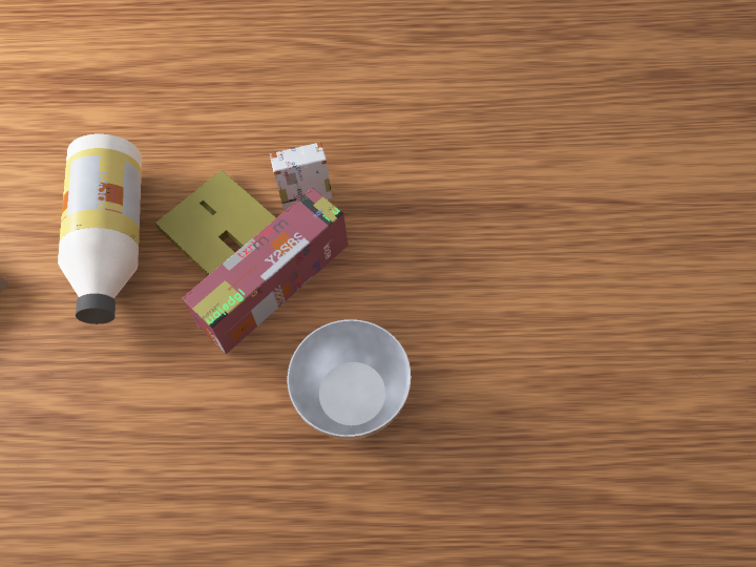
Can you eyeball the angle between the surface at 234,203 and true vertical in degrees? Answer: 90
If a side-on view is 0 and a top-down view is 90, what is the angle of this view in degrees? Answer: 63
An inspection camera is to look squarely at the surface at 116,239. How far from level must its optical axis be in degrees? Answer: 46
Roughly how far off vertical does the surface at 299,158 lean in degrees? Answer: 90
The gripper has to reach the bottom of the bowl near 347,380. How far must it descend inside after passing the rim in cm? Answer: 4
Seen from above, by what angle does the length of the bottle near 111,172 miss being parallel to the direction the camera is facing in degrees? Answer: 2
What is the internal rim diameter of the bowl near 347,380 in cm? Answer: 9
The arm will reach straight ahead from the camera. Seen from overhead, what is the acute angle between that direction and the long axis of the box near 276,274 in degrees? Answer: 49
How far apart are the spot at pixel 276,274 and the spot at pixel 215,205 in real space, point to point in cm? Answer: 12
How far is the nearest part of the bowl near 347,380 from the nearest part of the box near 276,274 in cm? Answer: 5
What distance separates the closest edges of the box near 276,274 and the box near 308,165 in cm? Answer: 2
